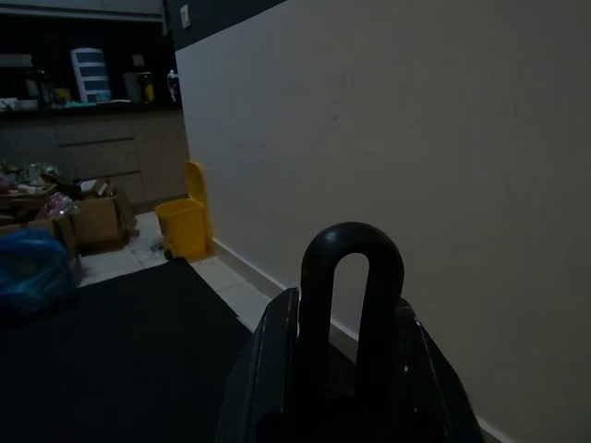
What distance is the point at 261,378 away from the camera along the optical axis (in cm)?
6.9

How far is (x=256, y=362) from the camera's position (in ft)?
0.236

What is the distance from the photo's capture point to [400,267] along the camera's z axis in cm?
8.2

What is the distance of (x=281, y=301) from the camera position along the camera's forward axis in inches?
3.56

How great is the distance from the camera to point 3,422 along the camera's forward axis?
0.909 m

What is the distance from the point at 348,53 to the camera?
0.820 metres

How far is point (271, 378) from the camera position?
2.71 inches
